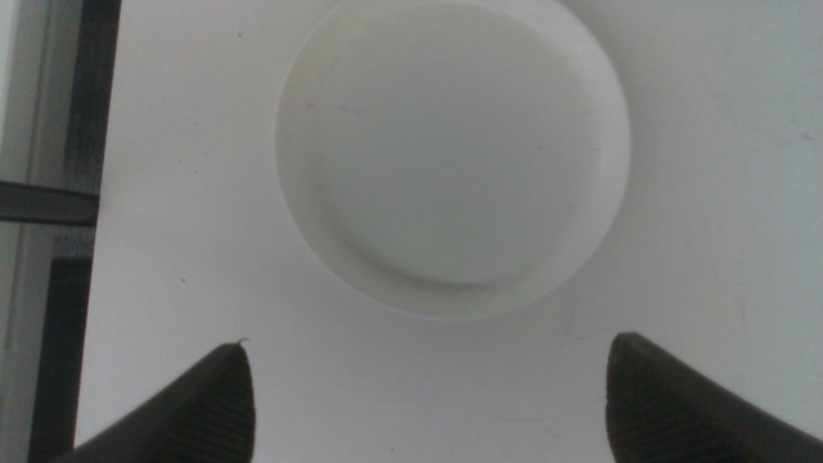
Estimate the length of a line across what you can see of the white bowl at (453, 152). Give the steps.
True span: about 18.3 cm
Edges: (275, 159), (629, 159)
Apparent span = 629 - 275 = 354 px
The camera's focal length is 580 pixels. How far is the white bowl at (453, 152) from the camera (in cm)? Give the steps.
Depth = focal length * true span / apparent span = 580 * 18.3 / 354 = 30.0 cm
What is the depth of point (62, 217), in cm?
29.3
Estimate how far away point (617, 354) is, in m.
0.112
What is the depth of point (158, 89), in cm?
31.0
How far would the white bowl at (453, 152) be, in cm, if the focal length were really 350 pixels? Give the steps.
Depth = focal length * true span / apparent span = 350 * 18.3 / 354 = 18.1 cm
